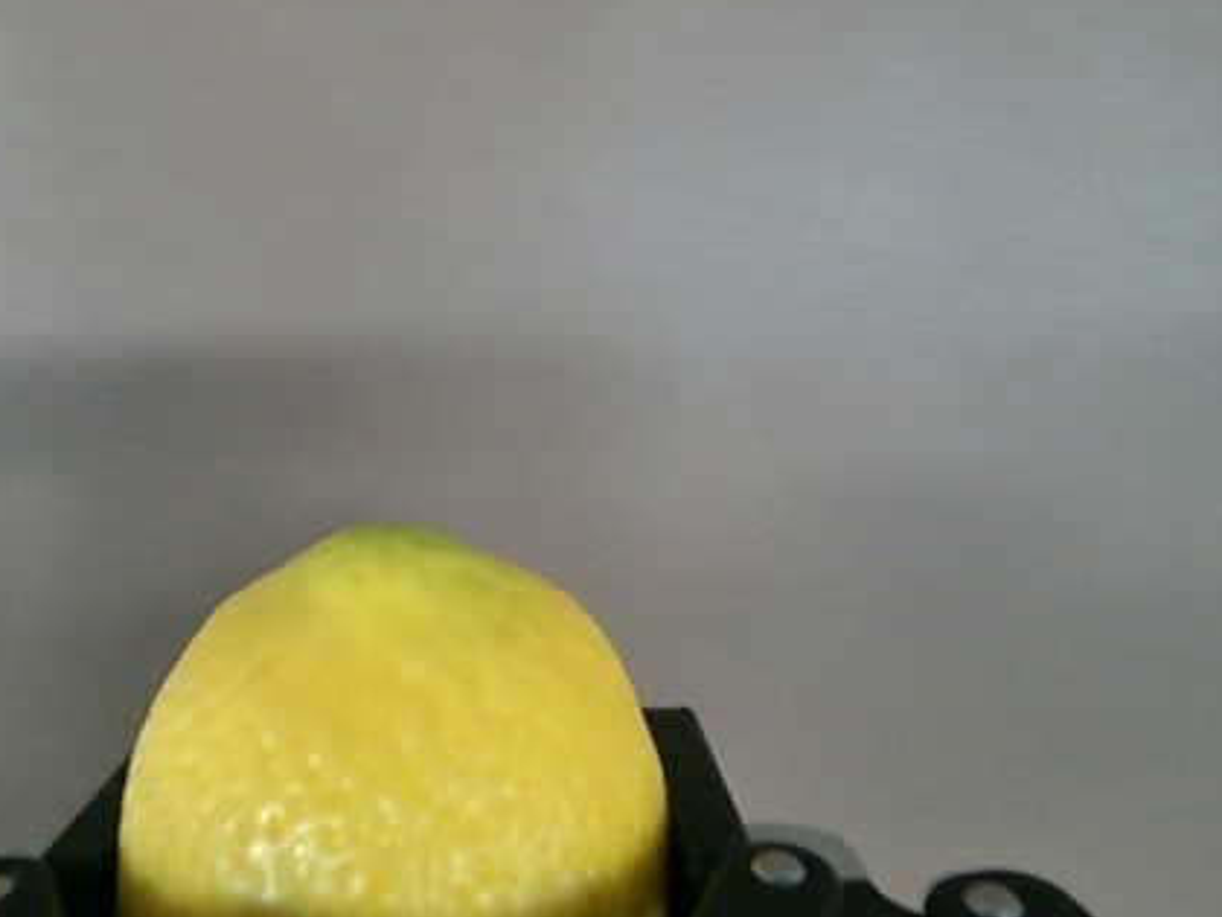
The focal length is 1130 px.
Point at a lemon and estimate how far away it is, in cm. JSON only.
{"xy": [394, 816], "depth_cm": 11.1}
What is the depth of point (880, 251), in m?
0.270
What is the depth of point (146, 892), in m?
0.113
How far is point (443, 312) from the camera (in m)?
0.274
